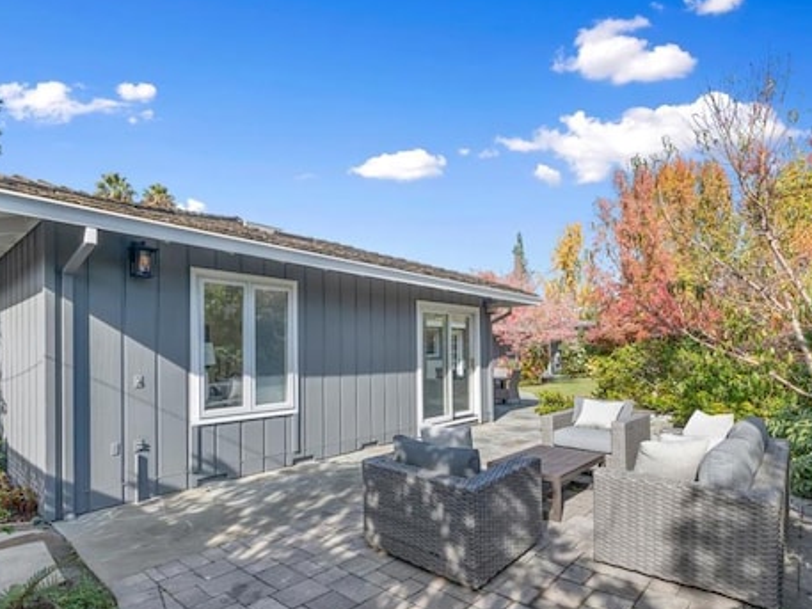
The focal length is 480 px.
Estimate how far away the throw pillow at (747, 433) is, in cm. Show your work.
Opposite edges: (729, 431), (767, 446)
Actual size ≈ 33.3 cm
Size in pixels = √((767 − 729)² + (446 − 431)²) = 41 px
Depth = focal length × actual size ÷ size in pixels = 480 × 33.3 ÷ 41 = 389.9 cm
